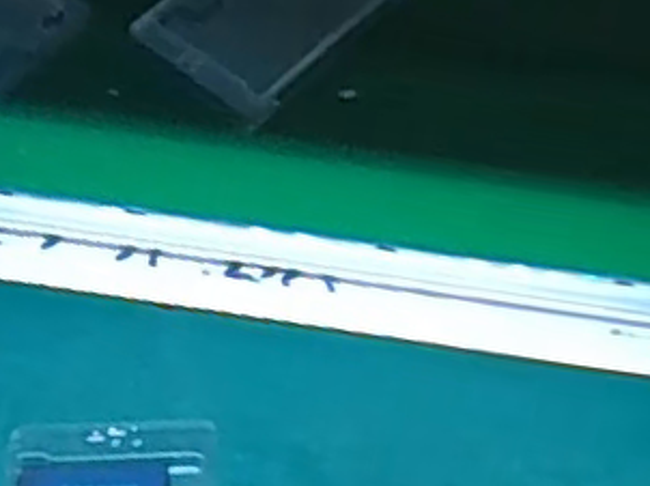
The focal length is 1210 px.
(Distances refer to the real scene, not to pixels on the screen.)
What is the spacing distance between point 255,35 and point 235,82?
1.31 inches

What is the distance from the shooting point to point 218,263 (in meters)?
0.49

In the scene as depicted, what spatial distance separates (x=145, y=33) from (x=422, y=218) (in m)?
0.15

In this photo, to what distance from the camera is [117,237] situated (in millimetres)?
488

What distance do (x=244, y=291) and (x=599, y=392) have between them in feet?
0.47

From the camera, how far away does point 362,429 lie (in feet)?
1.45

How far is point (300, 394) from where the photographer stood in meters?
0.45

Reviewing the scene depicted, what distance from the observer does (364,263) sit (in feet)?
1.60

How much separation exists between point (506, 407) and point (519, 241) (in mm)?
140

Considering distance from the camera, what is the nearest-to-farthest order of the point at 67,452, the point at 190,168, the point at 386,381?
1. the point at 67,452
2. the point at 386,381
3. the point at 190,168

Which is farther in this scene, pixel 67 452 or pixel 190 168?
pixel 190 168

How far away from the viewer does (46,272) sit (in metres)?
0.47

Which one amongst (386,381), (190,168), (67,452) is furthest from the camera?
(190,168)

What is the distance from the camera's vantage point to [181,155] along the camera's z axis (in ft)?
1.71

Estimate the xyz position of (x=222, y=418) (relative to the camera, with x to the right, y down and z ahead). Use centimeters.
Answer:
(-3.7, 6.3, 43.2)

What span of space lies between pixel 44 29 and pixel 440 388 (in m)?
0.24

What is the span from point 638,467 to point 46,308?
229 millimetres

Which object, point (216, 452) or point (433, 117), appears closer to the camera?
point (216, 452)

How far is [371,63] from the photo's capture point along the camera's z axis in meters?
0.55

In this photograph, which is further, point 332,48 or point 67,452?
point 332,48

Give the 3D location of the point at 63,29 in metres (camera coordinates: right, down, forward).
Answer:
(-0.116, -0.095, 0.534)

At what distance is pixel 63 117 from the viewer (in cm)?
51.8

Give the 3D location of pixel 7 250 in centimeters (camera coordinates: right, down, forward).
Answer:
(-12.7, 0.3, 47.9)
